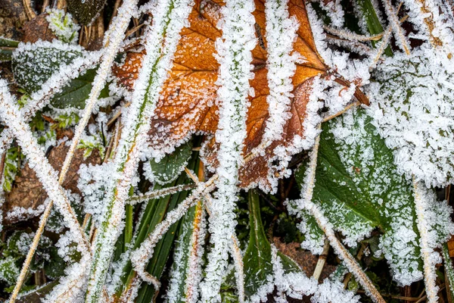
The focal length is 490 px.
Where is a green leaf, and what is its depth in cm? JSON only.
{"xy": [367, 192], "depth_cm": 11.0}
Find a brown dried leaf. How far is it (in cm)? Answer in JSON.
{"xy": [34, 188], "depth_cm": 11.7}
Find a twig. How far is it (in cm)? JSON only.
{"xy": [161, 229], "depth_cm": 10.9}
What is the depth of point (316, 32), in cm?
10.8
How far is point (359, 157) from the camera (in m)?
0.110
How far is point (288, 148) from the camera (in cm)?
10.9
